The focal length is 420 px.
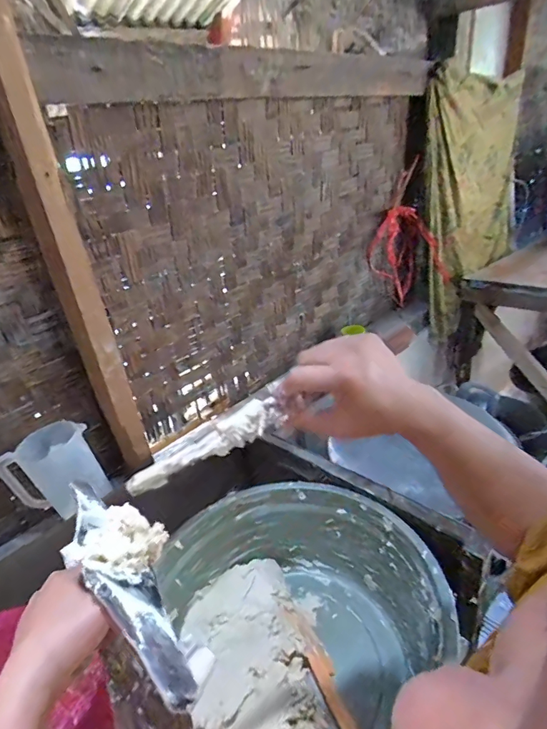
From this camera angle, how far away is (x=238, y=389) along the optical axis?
117.0cm

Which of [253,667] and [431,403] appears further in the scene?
[253,667]

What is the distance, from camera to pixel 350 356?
0.322m

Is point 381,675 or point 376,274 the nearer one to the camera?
point 381,675

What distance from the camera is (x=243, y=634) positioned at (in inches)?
24.33

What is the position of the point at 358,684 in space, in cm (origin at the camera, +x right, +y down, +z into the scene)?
(11.9, 44.7, 58.3)

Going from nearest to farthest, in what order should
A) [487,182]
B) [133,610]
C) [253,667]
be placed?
[133,610], [253,667], [487,182]

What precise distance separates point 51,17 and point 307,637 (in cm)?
101.0

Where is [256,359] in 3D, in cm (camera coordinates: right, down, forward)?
(-4.6, -1.5, 117.5)

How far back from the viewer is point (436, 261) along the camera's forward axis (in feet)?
4.952

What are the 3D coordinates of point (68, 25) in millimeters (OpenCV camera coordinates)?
(-312, -517, 638)

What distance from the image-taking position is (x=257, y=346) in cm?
116.1

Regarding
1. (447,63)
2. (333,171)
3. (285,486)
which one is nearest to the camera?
(285,486)

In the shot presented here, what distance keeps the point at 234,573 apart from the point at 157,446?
0.399 metres

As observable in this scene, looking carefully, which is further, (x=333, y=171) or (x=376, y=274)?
(x=376, y=274)

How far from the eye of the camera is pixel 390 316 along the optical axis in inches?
59.18

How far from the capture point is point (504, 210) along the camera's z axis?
1.733 metres

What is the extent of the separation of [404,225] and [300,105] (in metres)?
0.585

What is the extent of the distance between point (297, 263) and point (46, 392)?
719 mm

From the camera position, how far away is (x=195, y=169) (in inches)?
34.60

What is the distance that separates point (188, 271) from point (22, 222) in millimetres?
343

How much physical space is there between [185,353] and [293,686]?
68.1 cm

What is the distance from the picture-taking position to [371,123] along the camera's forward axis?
1.229 metres
